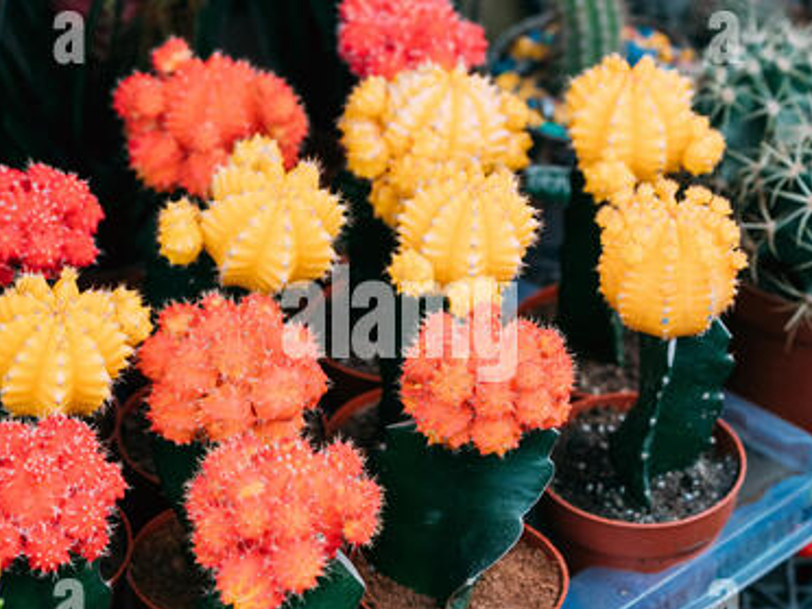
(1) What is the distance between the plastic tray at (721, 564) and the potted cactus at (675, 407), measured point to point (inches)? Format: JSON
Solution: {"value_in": 2.4}
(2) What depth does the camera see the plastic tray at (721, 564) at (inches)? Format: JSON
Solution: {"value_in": 22.0}
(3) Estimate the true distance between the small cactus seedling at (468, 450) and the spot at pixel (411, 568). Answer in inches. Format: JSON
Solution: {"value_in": 1.9}
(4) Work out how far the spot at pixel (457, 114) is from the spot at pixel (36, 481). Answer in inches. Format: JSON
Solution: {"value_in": 6.6}
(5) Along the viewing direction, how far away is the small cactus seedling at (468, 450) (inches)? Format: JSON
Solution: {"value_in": 18.1}
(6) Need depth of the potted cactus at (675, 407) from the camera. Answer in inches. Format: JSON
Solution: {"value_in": 20.8}
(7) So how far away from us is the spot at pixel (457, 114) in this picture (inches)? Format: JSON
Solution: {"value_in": 20.2}
